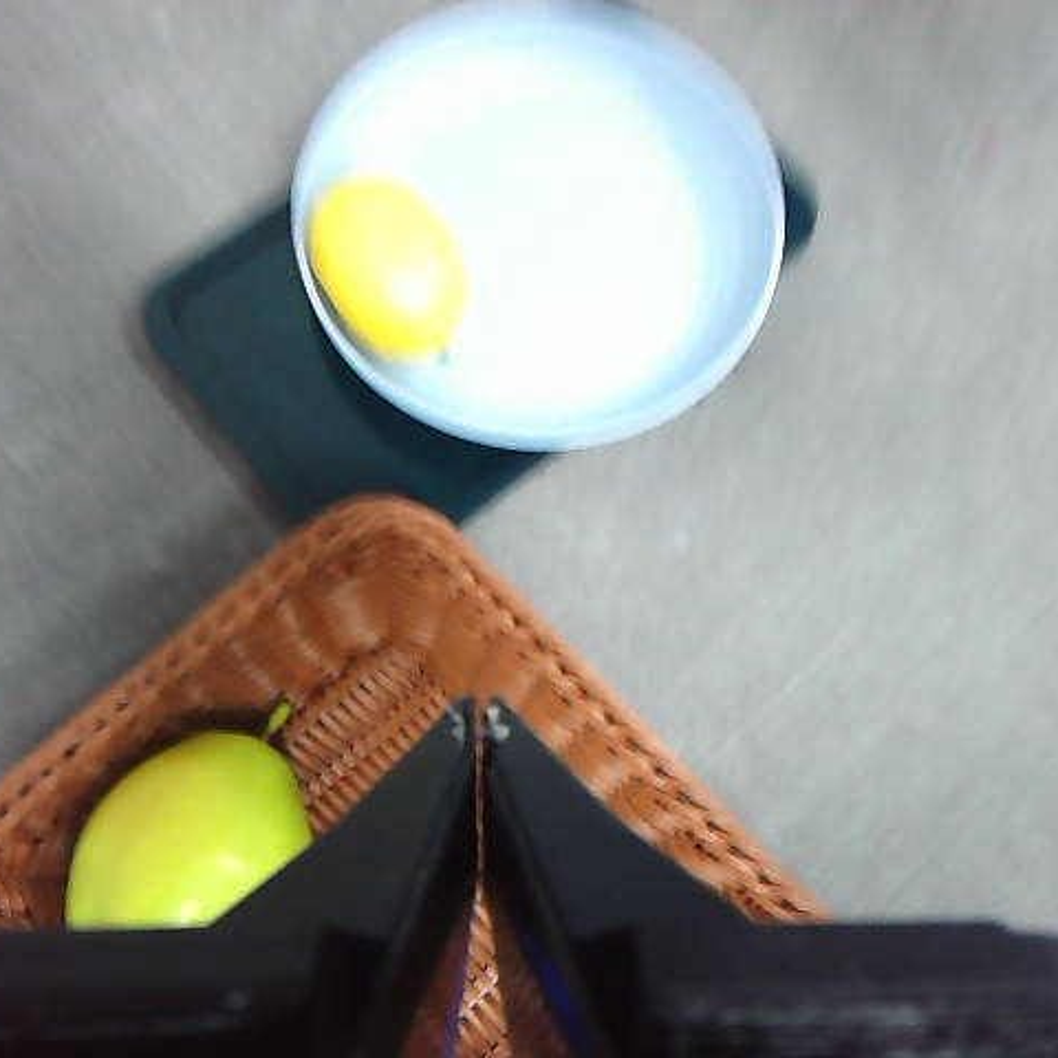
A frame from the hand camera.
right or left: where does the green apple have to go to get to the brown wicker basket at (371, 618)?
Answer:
Right
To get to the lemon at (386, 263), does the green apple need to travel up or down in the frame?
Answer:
Up
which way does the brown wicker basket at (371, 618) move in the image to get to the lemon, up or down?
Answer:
Up
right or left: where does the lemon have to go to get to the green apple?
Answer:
Left
